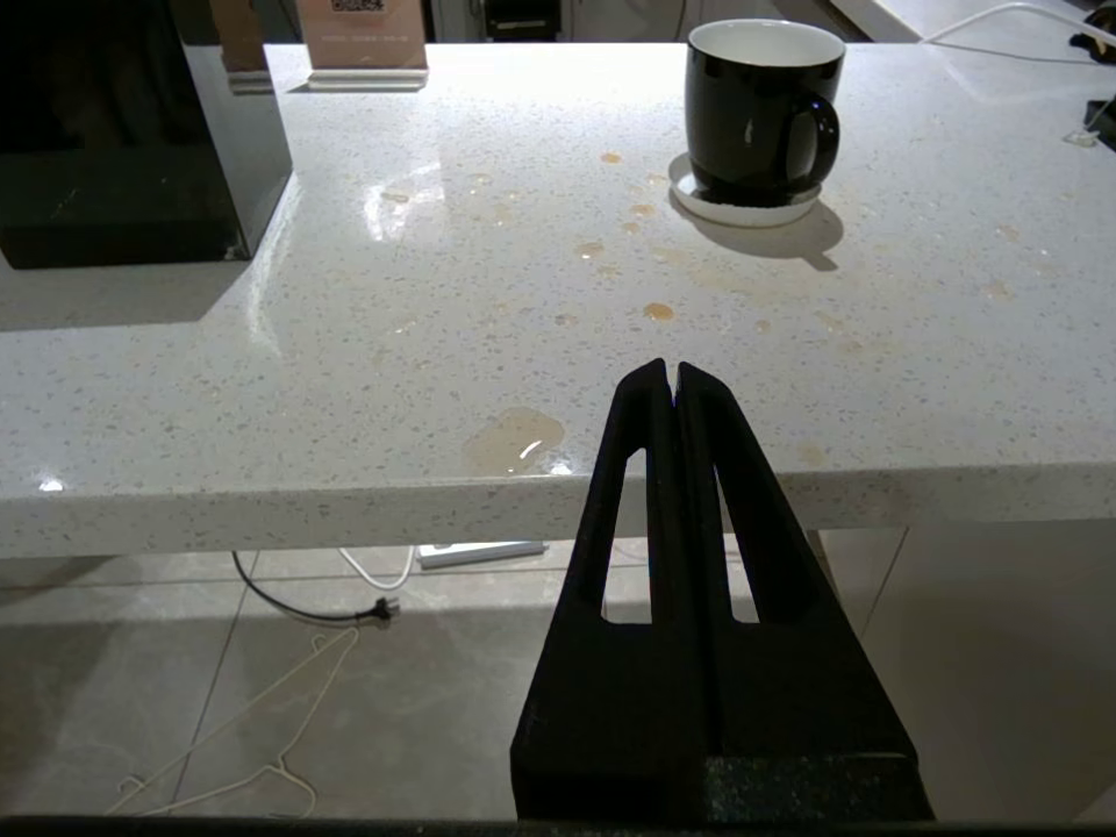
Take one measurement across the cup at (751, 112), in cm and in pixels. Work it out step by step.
Actual span: about 9.0 cm
Edge pixels: (686, 108), (837, 118)
Apparent span = sqrt((837 - 686)^2 + (118 - 108)^2) = 151 px
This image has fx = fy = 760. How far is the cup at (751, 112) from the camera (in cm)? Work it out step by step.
Depth = focal length * actual span / apparent span = 760 * 9.0 / 151 = 45.3 cm
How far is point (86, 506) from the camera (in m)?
0.308
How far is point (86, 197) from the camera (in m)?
0.400
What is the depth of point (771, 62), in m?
0.445
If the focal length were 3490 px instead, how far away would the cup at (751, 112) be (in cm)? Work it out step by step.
Depth = focal length * actual span / apparent span = 3490 * 9.0 / 151 = 208.0 cm
